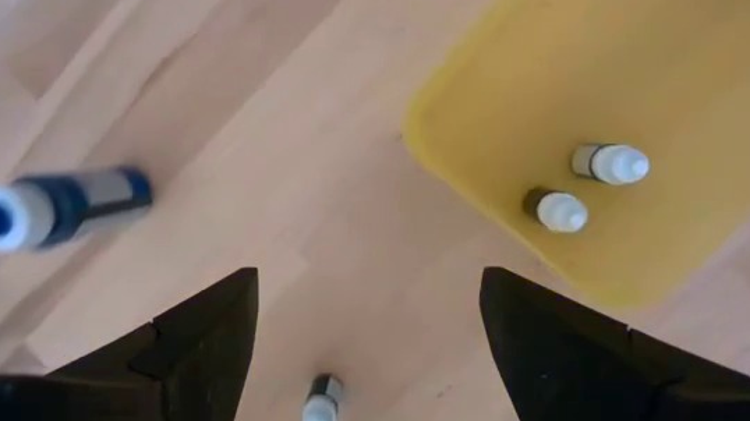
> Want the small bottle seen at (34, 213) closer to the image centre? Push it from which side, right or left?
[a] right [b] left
b
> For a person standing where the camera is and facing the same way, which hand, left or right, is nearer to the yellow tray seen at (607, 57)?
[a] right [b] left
a
